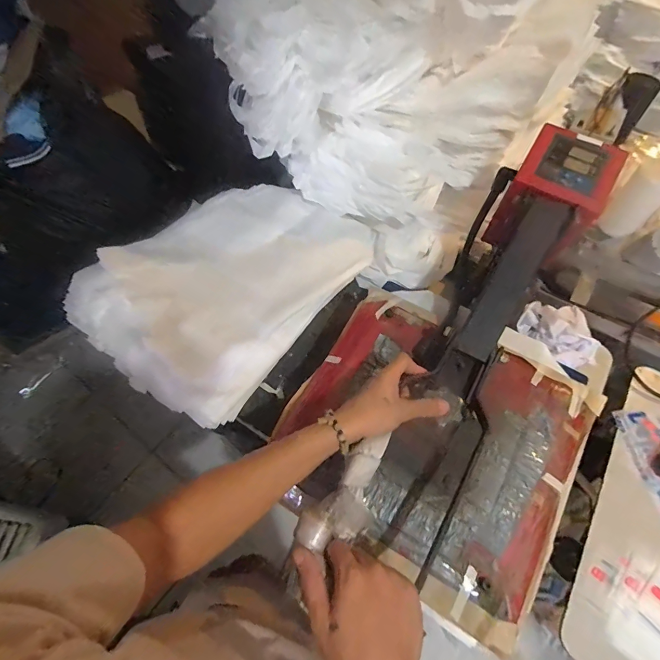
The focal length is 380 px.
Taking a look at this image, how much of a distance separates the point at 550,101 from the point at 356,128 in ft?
1.516

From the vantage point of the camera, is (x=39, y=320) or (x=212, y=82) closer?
(x=212, y=82)

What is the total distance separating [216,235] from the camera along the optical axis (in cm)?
78.3

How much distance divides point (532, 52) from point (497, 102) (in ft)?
0.332

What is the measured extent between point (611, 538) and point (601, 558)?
1.44 inches

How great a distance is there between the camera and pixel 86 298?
2.285ft

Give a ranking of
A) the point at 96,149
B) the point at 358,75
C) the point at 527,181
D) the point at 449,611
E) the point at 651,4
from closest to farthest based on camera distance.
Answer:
the point at 449,611, the point at 527,181, the point at 358,75, the point at 96,149, the point at 651,4

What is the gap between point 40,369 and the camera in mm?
1619

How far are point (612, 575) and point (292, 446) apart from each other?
1.825 feet

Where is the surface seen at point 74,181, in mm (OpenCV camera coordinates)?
(-569, -331, 851)

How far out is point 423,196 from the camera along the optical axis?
2.413 feet

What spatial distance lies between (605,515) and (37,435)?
1866 mm

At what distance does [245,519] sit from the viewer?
0.411 m

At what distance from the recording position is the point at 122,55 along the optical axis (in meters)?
1.042

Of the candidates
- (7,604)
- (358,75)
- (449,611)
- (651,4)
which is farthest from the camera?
(651,4)

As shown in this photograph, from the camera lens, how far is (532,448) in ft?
1.720

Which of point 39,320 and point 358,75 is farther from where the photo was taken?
point 39,320

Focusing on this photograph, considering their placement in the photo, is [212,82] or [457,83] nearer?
[457,83]

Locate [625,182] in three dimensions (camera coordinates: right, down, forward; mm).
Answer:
(685, -341, 886)

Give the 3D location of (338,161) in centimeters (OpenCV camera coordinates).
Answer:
(1.8, -34.5, 78.2)

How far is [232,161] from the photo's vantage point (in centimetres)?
106.9

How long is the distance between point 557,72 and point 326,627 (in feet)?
3.334

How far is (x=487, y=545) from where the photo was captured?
48.0 cm
